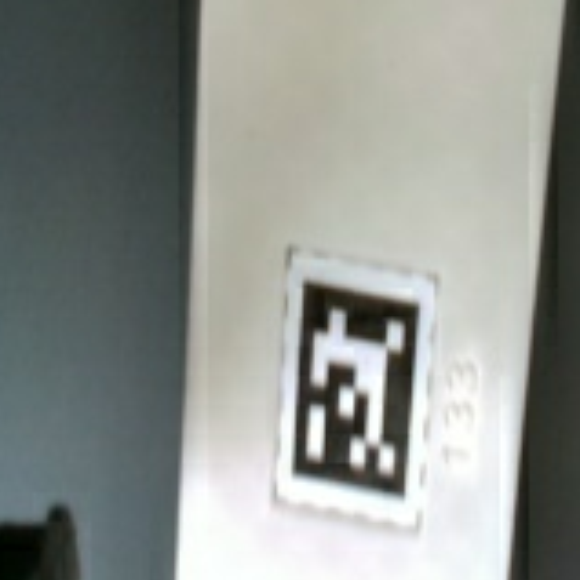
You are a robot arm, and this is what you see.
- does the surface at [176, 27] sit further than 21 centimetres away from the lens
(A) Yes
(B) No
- (B)
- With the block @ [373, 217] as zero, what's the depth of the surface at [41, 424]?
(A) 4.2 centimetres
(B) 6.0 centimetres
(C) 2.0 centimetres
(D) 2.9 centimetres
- (A)
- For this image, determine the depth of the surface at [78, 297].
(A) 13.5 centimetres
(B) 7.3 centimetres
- (A)
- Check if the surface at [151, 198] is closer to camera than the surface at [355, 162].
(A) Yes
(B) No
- (B)
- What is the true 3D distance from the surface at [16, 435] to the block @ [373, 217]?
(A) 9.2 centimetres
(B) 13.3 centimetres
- (A)
